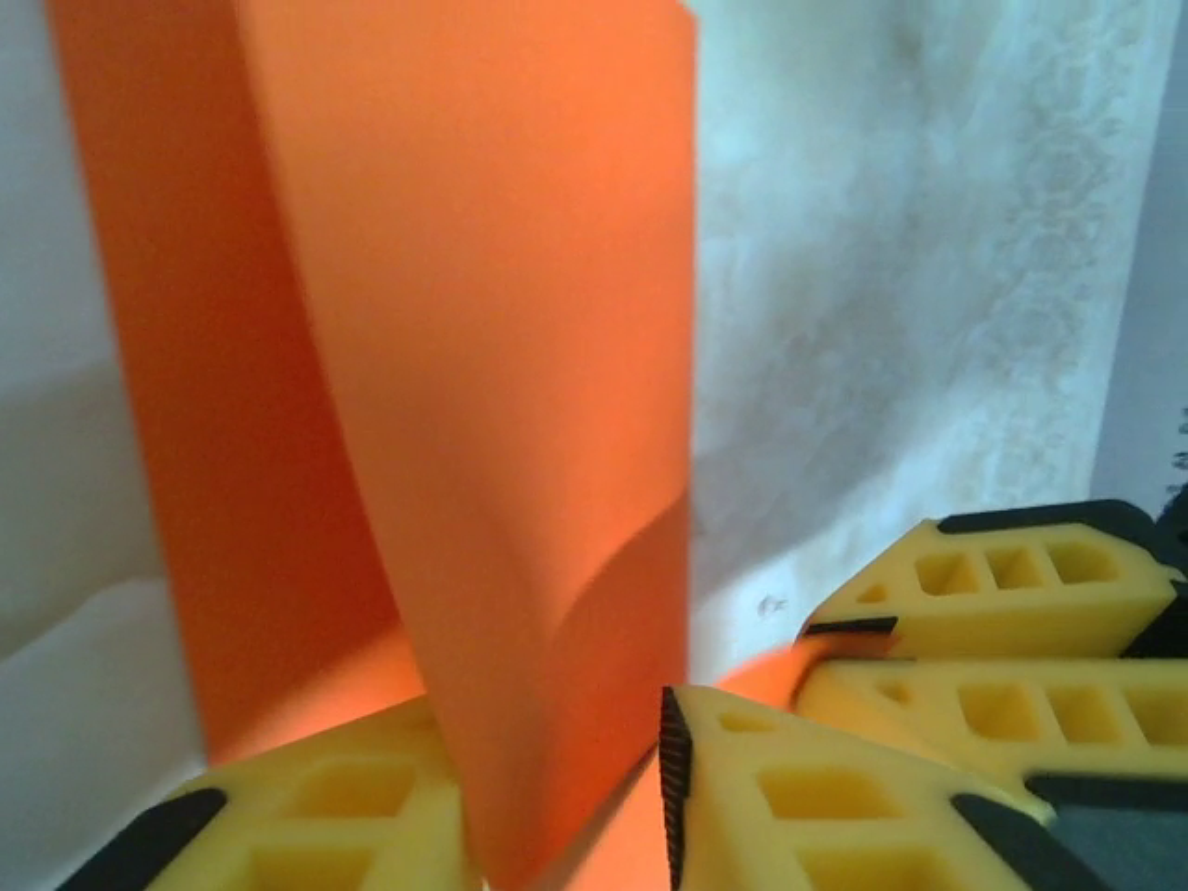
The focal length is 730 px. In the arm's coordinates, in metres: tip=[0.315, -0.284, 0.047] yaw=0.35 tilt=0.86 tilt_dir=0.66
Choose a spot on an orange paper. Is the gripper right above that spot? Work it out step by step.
Orange paper: pixel (290, 630)
Spot straight below the gripper: (439, 639)
Gap right in the image ~ -0.023 m
Gap up in the image ~ 0.010 m
Image right, in the arm's axes = (cos(yaw), sin(yaw)) = (cos(0.35), sin(0.35)) = (0.939, 0.343)
Image up, in the arm's axes = (-sin(yaw), cos(yaw)) = (-0.343, 0.939)
Move = gap right * image right + gap up * image up = -0.023 * (0.939, 0.343) + 0.010 * (-0.343, 0.939) = (-0.025, 0.002) m
New position = tip + move = (0.315, -0.284) + (-0.025, 0.002) = (0.290, -0.282) m
Length of the move = sqrt((-0.025)**2 + 0.002**2) = 0.025 m
Lined up (within 0.02 m)? 0.025 >= 0.02, so no
